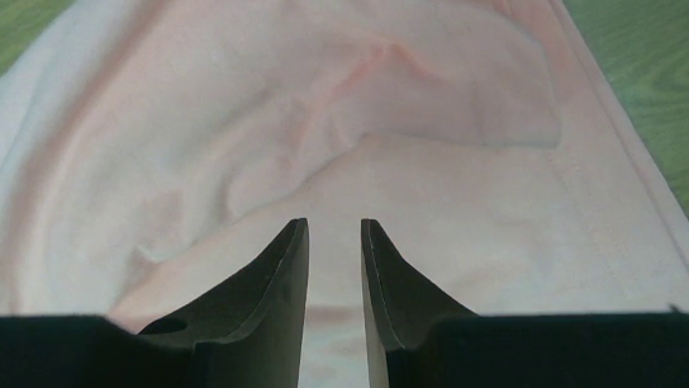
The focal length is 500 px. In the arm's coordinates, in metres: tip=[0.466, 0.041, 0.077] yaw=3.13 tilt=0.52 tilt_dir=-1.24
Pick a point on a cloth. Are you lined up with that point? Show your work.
Cloth: at (337, 42)
Going straight down, the gripper lands at: (365, 159)
Gap right in the picture ≈ -0.011 m
Gap up in the picture ≈ 0.048 m
Picture right, in the arm's axes = (cos(yaw), sin(yaw)) = (cos(3.13), sin(3.13)) = (-1.000, 0.012)
Picture up, in the arm's axes = (-sin(yaw), cos(yaw)) = (-0.012, -1.000)
Move = gap right · picture right + gap up · picture up = -0.011 · (-1.000, 0.012) + 0.048 · (-0.012, -1.000) = (0.010, -0.048) m
Target = tip + move = (0.466, 0.041) + (0.010, -0.048) = (0.476, -0.007) m
Distance to move = √(0.010² + (-0.048)²) = 0.049 m
Lined up (within 0.02 m)? 0.049 ≥ 0.02, so no
